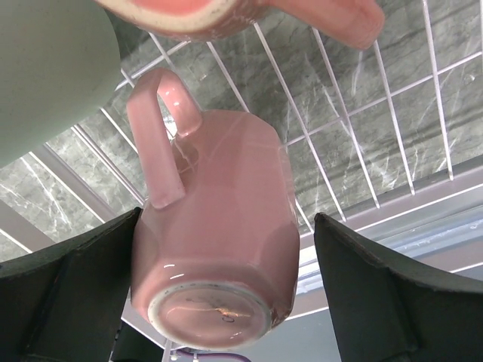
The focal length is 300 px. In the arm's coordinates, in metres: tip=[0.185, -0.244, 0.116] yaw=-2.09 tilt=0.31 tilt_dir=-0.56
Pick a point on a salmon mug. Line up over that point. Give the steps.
Salmon mug: pixel (216, 239)
Spot straight below the gripper: (228, 217)
Error right in the picture ≈ -0.003 m
Error up in the picture ≈ 0.025 m (measured parallel to the ground, though from here the point appears below the landing spot)
Picture right, in the arm's axes = (cos(yaw), sin(yaw)) = (cos(-2.09), sin(-2.09)) = (-0.496, -0.868)
Picture up, in the arm's axes = (-sin(yaw), cos(yaw)) = (0.868, -0.496)
Move = error right × picture right + error up × picture up = -0.003 × (-0.496, -0.868) + 0.025 × (0.868, -0.496) = (0.023, -0.010) m
Goal = tip + move = (0.185, -0.244) + (0.023, -0.010) = (0.208, -0.254) m
Distance to move = √(0.023² + (-0.010)²) = 0.025 m
Lined up before moving (within 0.02 m)? 0.025 ≥ 0.02, so no
